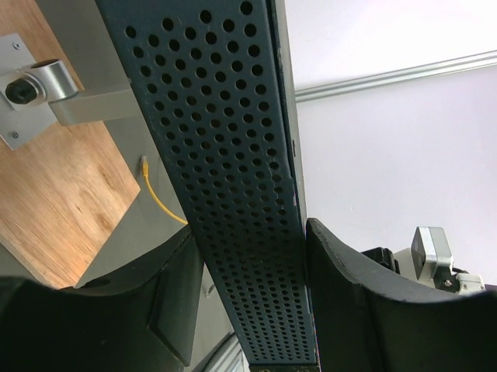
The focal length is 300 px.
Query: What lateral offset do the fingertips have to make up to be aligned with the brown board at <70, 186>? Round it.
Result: 9in left.
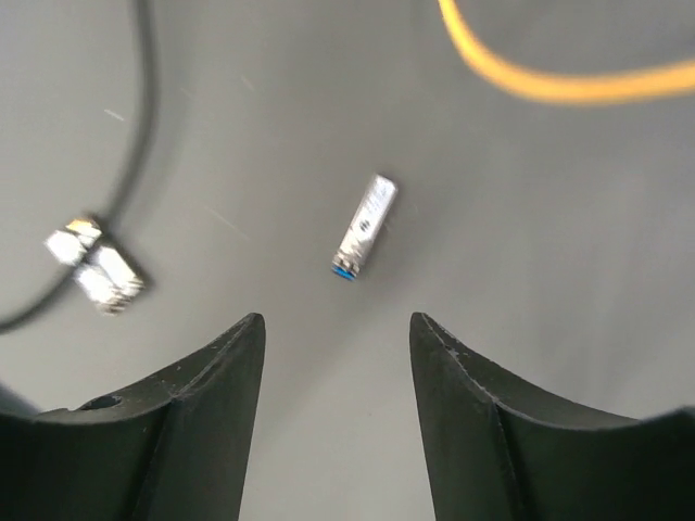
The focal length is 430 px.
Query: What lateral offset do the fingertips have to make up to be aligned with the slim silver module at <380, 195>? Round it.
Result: 1in right.
